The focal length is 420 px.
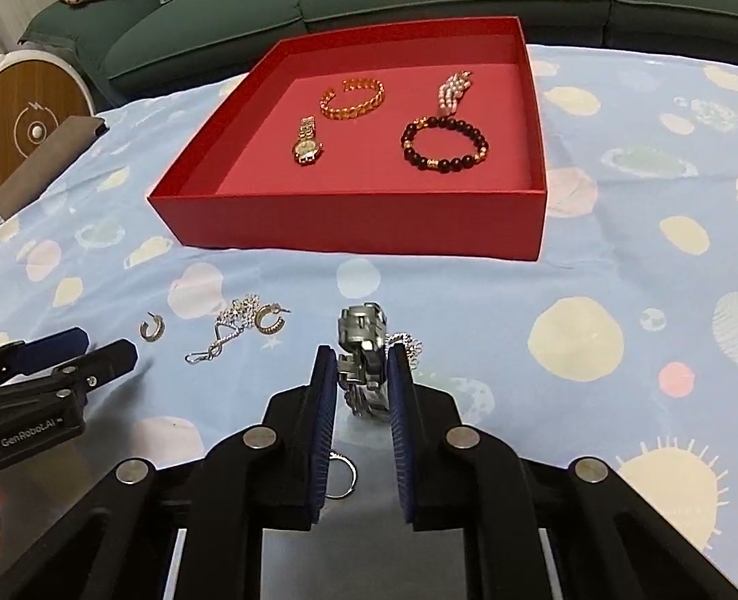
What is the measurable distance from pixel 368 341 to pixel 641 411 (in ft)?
0.417

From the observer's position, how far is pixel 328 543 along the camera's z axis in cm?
15.5

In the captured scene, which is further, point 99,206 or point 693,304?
point 99,206

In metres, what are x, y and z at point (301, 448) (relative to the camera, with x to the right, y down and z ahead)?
(-0.013, 0.029, 0.078)

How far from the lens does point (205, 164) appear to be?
11.39 inches

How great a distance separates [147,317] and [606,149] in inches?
12.88

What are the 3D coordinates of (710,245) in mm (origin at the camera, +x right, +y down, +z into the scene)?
(197, -23, 183)

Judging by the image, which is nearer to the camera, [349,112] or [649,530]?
[649,530]

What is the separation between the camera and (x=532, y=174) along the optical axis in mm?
237

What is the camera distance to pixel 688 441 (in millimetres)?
137

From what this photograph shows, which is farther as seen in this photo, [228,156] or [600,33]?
[600,33]

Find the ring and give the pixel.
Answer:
[341,478]

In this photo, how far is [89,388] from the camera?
0.167m

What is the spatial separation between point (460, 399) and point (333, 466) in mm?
63

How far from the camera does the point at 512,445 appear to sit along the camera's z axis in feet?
0.532

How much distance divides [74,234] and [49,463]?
9.04 inches

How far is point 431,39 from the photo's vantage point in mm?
325

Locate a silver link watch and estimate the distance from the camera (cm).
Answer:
(364, 351), 12.6 cm

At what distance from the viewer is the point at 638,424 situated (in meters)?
0.150
